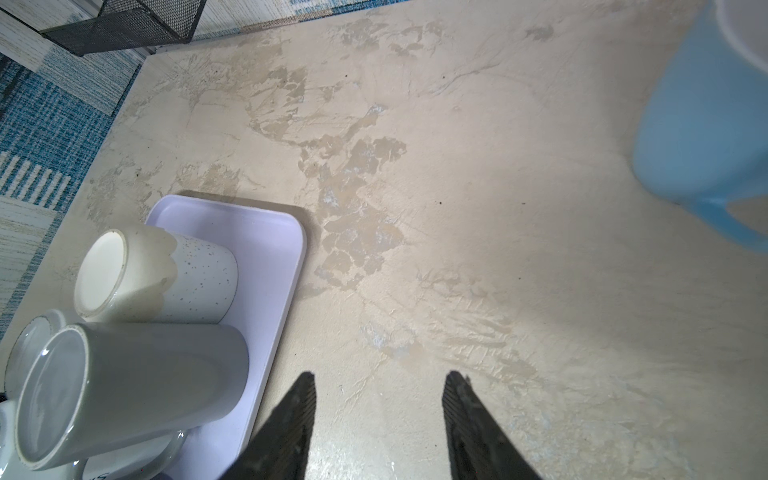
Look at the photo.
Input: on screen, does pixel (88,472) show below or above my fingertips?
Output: Pixel (88,472) appears below the fingertips in the photo.
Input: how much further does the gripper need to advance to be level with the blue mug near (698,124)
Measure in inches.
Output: About 2.6 in along the axis.
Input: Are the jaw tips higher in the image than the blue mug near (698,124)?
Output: No.
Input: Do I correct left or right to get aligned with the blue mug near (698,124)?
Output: The answer is right.
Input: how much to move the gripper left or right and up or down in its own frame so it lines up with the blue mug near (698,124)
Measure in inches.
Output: Move the gripper 5.7 in right and 3.0 in up.
